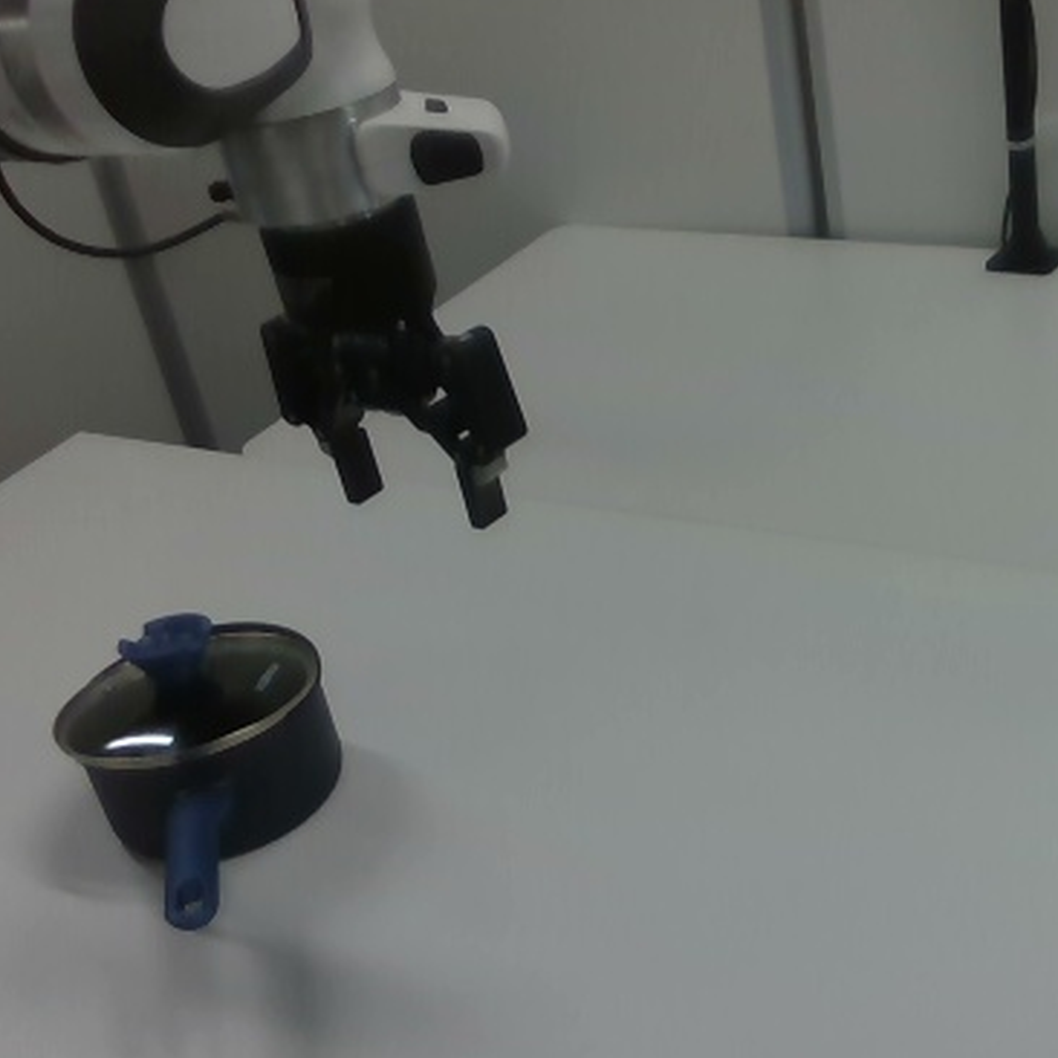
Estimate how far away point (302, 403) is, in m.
0.923
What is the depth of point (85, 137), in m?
0.714
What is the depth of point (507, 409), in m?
0.860
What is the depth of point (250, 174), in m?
0.796
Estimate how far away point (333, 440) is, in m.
0.929
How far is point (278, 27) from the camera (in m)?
0.727
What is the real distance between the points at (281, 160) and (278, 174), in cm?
0.7
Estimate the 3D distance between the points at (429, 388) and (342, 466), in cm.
8.8
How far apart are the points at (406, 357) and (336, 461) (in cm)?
10.3
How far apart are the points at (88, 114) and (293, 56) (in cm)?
9.0
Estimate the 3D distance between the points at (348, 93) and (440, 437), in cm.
16.9
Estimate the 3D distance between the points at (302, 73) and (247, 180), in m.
0.060
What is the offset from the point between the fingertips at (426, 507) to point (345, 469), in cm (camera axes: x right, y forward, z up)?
-4.4, 0.6, 2.0
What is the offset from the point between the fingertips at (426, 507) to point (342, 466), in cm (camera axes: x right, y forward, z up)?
-4.6, 0.5, 2.2
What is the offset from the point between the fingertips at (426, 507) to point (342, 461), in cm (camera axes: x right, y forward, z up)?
-4.5, 0.4, 2.5
